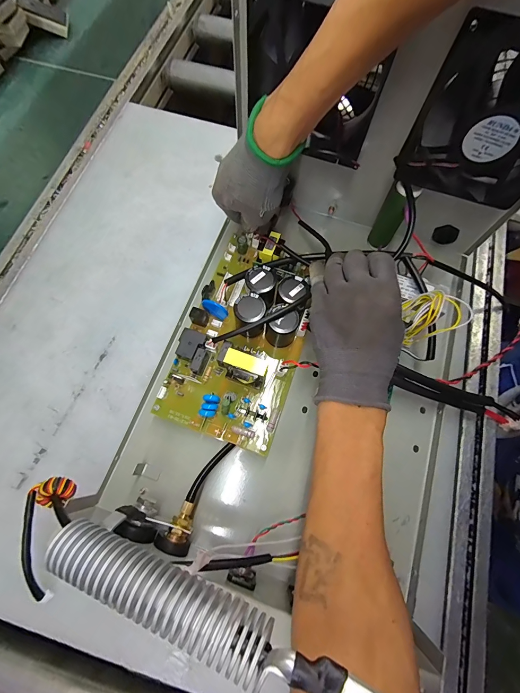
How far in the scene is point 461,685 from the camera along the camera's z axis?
0.303 m

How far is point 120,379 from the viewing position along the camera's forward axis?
38.8 cm

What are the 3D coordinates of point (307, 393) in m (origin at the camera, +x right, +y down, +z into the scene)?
(0.059, 0.058, 0.391)

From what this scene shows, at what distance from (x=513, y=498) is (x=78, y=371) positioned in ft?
1.747

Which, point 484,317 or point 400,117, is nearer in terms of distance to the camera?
point 400,117

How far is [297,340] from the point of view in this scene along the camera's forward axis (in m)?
0.370

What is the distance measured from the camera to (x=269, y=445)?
0.331 metres

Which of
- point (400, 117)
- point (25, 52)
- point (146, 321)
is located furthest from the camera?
point (25, 52)

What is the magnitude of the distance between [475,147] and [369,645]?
38.9 cm

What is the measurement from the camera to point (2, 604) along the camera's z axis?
31.4 cm

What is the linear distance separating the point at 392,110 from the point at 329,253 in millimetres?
155

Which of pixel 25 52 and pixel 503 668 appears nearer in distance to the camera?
pixel 25 52

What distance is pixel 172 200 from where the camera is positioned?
0.473 metres

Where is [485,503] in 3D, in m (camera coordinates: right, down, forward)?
(0.250, 0.174, 0.349)

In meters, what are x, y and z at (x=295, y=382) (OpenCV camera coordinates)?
(0.044, 0.046, 0.395)

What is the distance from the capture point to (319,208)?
0.448 m

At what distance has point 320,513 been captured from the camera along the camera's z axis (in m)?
0.239

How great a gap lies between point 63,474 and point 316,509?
0.930 ft

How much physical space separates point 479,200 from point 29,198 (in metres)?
0.585

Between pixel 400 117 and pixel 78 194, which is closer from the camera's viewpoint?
pixel 400 117

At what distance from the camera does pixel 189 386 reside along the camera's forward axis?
348mm

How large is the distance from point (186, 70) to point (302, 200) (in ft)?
1.310

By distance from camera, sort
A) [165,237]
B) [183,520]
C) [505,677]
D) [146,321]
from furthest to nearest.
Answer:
[505,677]
[165,237]
[146,321]
[183,520]
